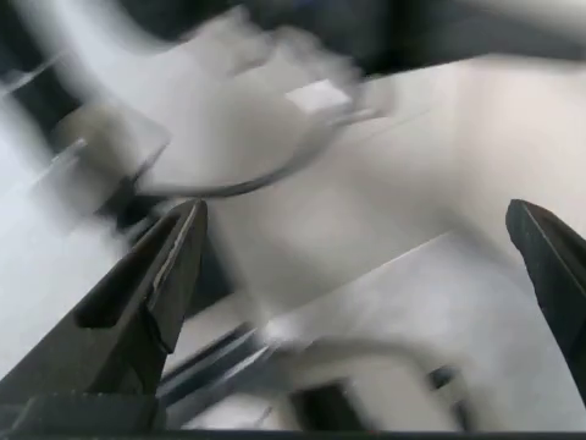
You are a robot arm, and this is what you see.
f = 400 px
Prompt: In terms of distance from the camera, does the spot at (307, 330) exceed the spot at (459, 110)? Reply YES or NO.
Response: YES.

Prompt: What is the depth value of the spot at (462, 318)?
Response: Around 0.881 metres.

Prompt: Which of these two is further from the camera: the spot at (475, 377), the spot at (482, 242)?
Response: The spot at (482, 242).

Prompt: How far from the camera would you say the spot at (515, 180) is?
Response: Around 0.704 metres.

Prompt: What's the distance to the spot at (396, 254) from the camera position?
Response: Around 1.043 metres.

